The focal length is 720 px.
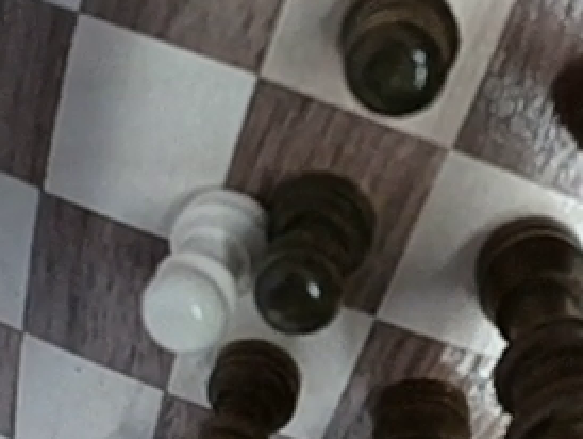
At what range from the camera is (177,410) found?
0.130 m

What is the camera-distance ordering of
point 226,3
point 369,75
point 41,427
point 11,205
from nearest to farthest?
point 369,75 → point 226,3 → point 11,205 → point 41,427

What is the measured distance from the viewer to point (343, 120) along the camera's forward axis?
102mm

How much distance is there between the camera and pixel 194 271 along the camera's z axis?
91mm

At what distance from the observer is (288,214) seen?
0.327 ft

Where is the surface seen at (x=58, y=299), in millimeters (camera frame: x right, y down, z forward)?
(-42, 14, 125)

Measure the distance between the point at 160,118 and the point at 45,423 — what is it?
72 millimetres

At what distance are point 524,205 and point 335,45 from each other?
1.44 inches

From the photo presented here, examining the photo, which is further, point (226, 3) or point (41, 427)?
point (41, 427)

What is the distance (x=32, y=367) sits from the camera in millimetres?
133

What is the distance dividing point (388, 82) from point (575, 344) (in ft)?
0.117

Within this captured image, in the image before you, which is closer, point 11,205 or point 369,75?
point 369,75

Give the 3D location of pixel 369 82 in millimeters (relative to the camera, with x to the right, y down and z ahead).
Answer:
(8, -14, 74)

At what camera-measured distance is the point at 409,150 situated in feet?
0.336

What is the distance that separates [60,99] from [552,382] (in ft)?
0.272

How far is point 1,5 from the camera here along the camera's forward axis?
0.105 metres

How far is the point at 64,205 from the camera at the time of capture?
0.383ft

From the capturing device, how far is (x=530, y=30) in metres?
0.092

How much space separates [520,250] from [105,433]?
0.291ft

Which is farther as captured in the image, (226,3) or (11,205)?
(11,205)

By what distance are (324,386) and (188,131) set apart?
49 millimetres

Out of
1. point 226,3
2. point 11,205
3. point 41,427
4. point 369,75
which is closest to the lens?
point 369,75

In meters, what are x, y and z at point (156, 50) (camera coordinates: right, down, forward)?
(-0.020, -0.025, 0.103)
